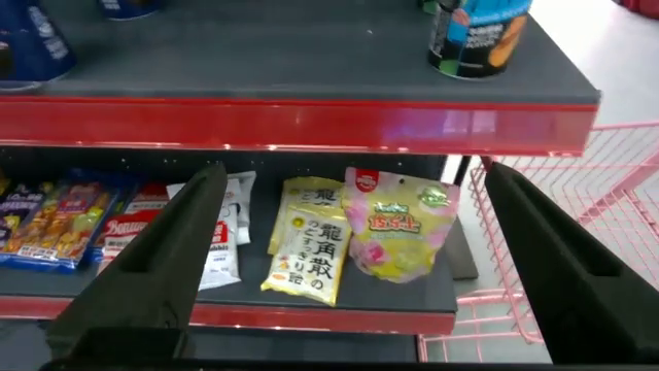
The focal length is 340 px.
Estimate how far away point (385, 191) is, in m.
0.52
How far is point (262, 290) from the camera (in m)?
0.60
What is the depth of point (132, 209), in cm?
69.5
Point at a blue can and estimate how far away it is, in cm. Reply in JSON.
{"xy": [37, 58], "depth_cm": 26.5}
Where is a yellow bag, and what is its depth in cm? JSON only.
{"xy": [307, 261], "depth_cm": 62.0}
